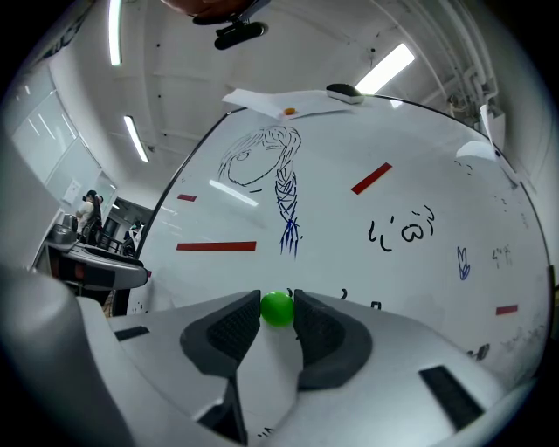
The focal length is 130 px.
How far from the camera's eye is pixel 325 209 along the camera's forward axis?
13.5 cm

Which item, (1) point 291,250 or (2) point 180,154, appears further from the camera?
(2) point 180,154

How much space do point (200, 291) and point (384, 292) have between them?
184 mm

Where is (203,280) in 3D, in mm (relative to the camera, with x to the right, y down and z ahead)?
(-88, 64, 132)

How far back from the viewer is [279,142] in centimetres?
21.3

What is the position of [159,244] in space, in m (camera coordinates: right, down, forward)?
(-0.207, 0.033, 0.179)

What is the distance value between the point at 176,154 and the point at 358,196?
450.3 centimetres

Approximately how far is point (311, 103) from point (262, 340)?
476mm

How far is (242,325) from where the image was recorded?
7.4cm

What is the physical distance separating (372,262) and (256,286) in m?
0.11

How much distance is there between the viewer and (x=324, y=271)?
4.30 inches

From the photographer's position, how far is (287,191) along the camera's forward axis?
158 mm

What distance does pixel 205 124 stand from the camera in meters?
2.17

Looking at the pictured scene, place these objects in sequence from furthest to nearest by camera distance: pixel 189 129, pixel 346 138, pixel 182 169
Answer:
pixel 189 129 > pixel 182 169 > pixel 346 138

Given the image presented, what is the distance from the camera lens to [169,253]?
0.16 meters

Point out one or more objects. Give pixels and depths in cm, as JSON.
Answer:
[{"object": "small green round magnet", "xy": [278, 308], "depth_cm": 10.1}]

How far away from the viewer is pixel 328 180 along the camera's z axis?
0.15 meters

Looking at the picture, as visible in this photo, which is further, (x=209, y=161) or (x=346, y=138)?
(x=209, y=161)
